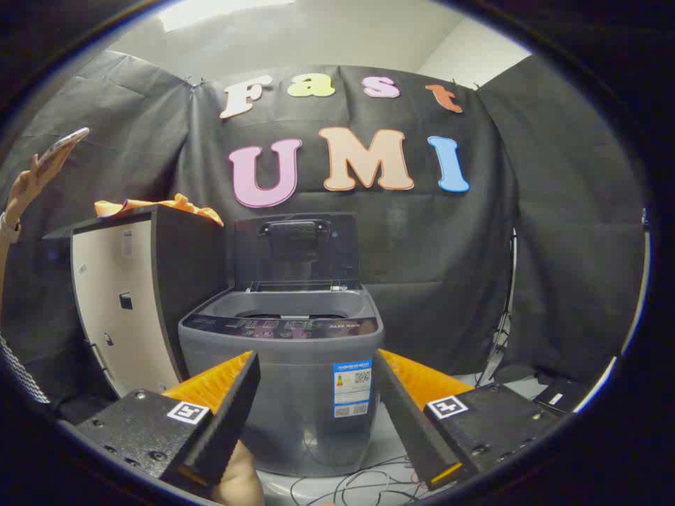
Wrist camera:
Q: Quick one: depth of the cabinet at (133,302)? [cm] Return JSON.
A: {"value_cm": 29.9}
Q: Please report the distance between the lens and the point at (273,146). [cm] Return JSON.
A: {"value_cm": 77.8}
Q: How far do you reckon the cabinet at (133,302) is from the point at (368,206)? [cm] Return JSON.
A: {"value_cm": 75.0}
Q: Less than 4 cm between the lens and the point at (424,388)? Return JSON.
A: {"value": false}
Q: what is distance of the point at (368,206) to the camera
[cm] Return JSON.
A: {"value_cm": 78.7}
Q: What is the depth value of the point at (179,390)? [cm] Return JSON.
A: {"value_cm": 7.3}
